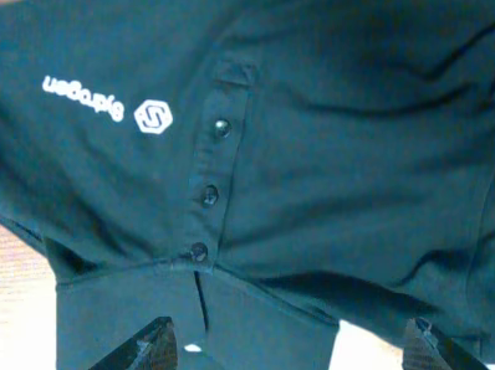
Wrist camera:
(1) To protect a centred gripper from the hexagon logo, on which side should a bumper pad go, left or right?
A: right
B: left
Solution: B
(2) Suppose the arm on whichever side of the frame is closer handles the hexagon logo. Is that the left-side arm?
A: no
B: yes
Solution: B
